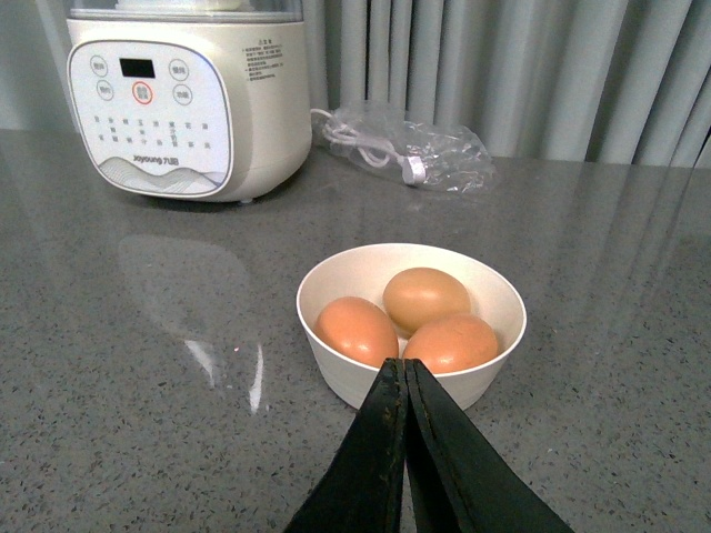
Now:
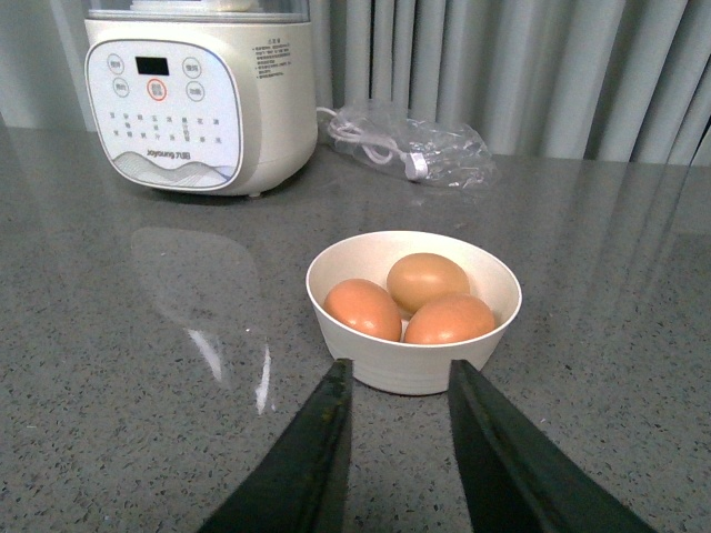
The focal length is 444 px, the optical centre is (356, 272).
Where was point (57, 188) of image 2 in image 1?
[42, 194]
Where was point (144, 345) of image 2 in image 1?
[126, 367]
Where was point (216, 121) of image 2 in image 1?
[204, 126]
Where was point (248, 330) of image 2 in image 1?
[236, 349]
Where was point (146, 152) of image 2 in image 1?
[132, 158]
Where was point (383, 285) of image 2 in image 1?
[379, 303]
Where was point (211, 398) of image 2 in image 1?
[195, 427]
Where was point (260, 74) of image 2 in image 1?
[251, 77]
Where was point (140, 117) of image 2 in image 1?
[125, 121]
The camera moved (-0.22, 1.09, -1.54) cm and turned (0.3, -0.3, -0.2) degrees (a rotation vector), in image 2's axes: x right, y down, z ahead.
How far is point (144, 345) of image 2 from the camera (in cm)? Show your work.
In image 1: (126, 367)
Lens distortion: small
Without the rotation = (126, 367) rotated by (-0.3, 0.3, 0.2) degrees = (128, 368)
Disparity in y = 368 - 345 = 23 px
Pixels from centre = 368 - 272 = 96 px
Depth = (focal length * move down - pixels from centre * move ahead) / disparity = (444 * 1.09 - 96 * (-1.54)) / 23 = (483.96 - (-147.84)) / 23 = 631.8 / 23 = 27.5 cm
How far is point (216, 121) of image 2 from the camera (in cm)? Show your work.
In image 1: (204, 126)
Lens distortion: small
Without the rotation = (204, 126) rotated by (-0.3, 0.3, 0.2) degrees = (207, 128)
Disparity in x = 207 - 216 = -9 px, too small to triangulate
Estimated depth ~ 39.3 cm
